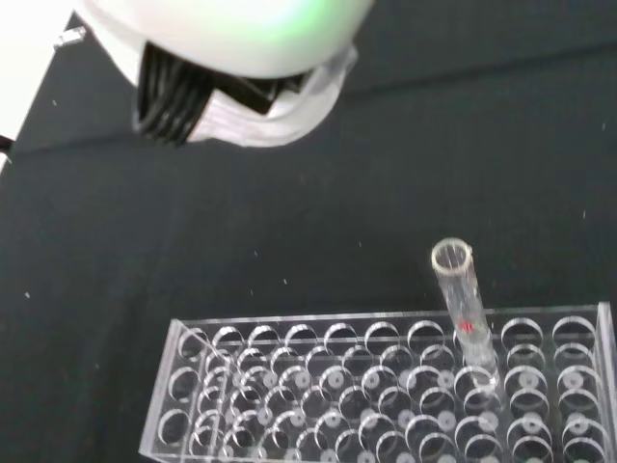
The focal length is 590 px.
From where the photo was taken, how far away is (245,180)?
506 millimetres

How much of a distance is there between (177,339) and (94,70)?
1.358 feet

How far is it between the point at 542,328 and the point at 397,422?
0.105 meters

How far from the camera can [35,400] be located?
1.498 feet

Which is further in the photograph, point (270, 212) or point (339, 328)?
point (270, 212)

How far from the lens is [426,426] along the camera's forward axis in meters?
0.352

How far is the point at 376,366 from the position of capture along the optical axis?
38.1 centimetres

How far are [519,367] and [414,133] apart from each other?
20.4cm

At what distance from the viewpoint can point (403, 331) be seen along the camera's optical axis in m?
0.387

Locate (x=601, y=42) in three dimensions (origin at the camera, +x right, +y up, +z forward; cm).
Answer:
(22.4, 14.7, 46.0)

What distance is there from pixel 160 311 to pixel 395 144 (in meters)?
0.229

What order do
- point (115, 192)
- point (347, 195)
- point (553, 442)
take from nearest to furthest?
point (553, 442) < point (347, 195) < point (115, 192)

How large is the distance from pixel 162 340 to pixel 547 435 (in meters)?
0.272

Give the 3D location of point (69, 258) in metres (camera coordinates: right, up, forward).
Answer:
(-0.212, -0.024, 0.522)

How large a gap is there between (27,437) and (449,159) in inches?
14.91

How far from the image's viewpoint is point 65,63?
27.09 inches

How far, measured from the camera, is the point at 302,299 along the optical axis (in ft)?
1.399

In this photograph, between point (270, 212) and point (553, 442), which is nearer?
point (553, 442)

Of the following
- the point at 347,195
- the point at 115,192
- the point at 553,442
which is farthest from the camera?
the point at 115,192

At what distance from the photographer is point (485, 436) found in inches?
13.37

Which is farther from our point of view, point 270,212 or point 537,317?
point 270,212

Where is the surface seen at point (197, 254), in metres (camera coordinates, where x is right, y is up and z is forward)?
(-0.093, -0.018, 0.481)

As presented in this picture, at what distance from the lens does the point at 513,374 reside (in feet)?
1.153
